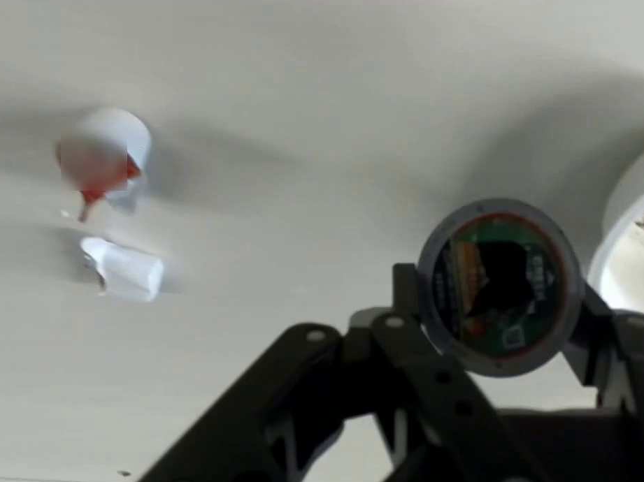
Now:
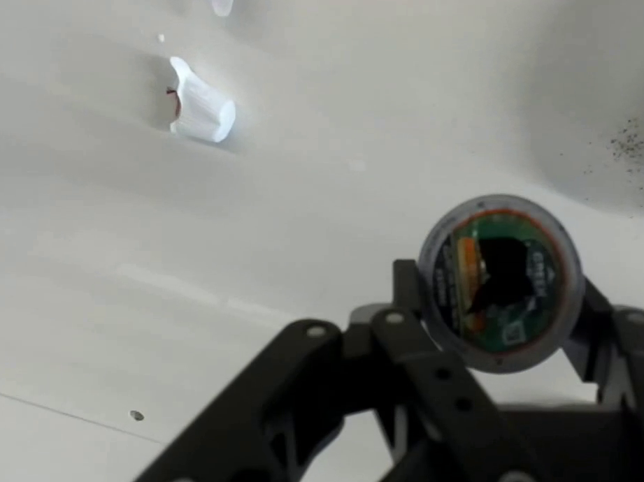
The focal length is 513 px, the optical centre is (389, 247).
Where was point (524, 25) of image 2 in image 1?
[446, 175]
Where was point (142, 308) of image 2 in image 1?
[108, 405]
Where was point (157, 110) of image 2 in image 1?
[78, 269]
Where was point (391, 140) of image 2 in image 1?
[327, 269]
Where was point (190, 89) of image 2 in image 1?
[110, 266]
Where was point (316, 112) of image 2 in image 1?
[247, 256]
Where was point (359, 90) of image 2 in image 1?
[287, 236]
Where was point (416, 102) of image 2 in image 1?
[347, 240]
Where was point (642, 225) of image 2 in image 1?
hidden
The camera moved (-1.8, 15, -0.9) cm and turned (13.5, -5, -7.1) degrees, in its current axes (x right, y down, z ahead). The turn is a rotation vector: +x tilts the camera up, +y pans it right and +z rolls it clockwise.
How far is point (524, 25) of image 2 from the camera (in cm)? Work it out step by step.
In image 1: (446, 175)
Lens distortion: small
Corrected for the turn = (446, 175) rotated by (-13.5, 5, 7.1) degrees = (493, 307)
Shift in y = 307 - 25 = 282 px
Pixels from centre = 307 - 247 = 60 px
Depth = (focal length * move down - pixels from centre * move ahead) / shift = (513 * 15 - 60 * (-0.9)) / 282 = (7695 - (-54)) / 282 = 7749 / 282 = 27.5 cm
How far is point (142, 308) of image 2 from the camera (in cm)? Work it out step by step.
In image 1: (108, 405)
Lens distortion: small
Corrected for the turn = (108, 405) rotated by (-13.5, 5, 7.1) degrees = (114, 502)
Shift in y = 502 - 308 = 194 px
Pixels from centre = 502 - 247 = 255 px
Depth = (focal length * move down - pixels from centre * move ahead) / shift = (513 * 15 - 255 * (-0.9)) / 194 = (7695 - (-229.5)) / 194 = 7924.5 / 194 = 40.8 cm
